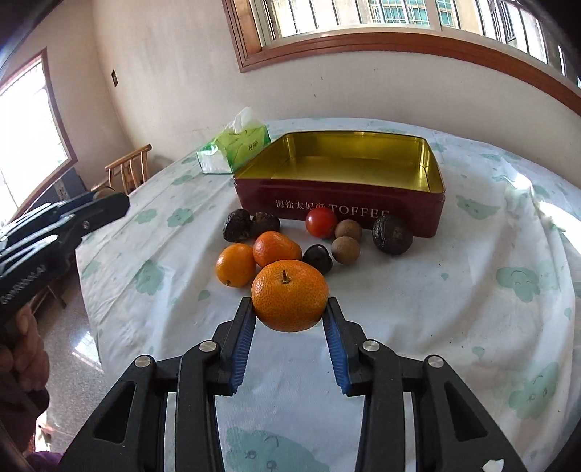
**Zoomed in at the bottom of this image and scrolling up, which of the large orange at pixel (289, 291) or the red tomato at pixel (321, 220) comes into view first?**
the large orange

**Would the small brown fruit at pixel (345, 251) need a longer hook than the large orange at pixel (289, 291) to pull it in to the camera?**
yes

